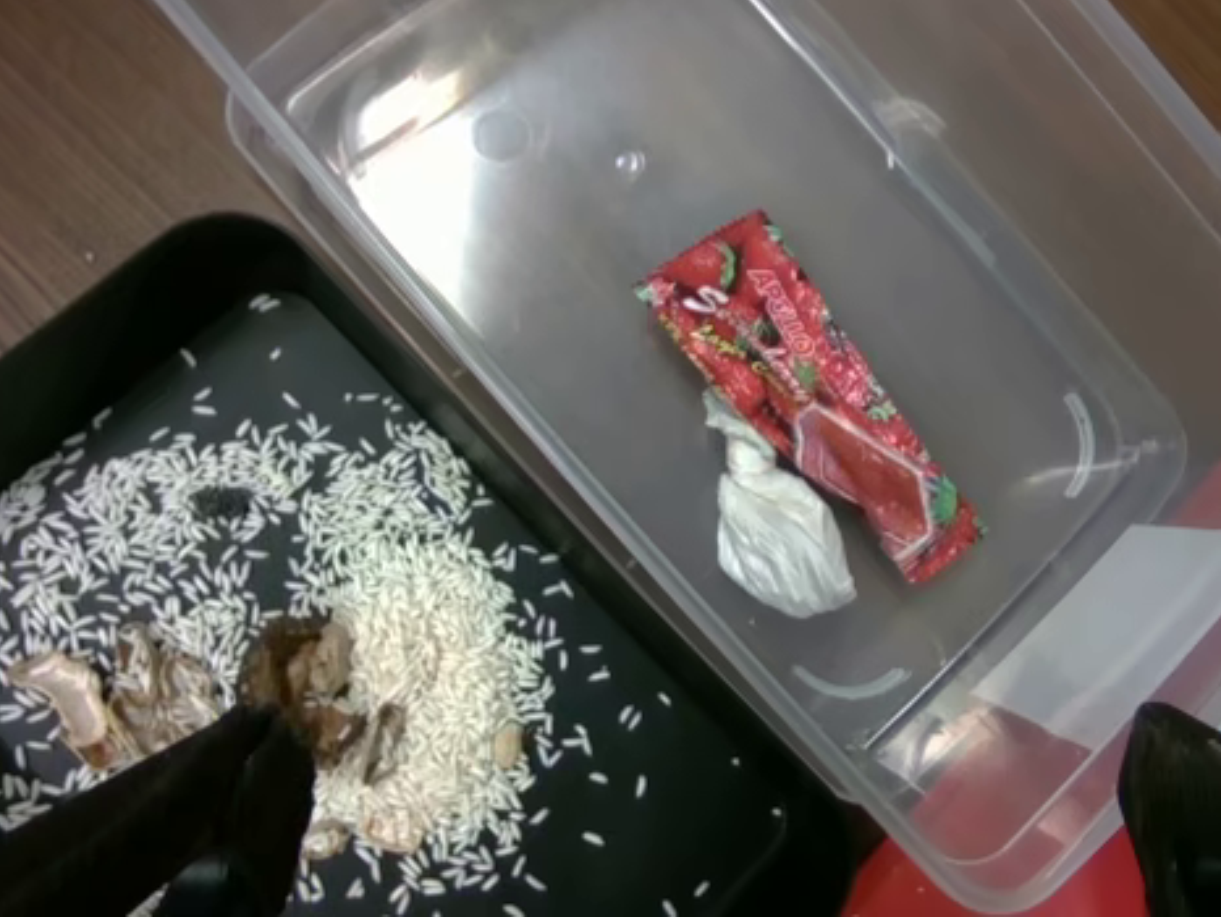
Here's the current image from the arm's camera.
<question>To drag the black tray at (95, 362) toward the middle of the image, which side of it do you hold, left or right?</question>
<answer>right</answer>
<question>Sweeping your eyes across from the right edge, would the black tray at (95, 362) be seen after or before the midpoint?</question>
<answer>after</answer>
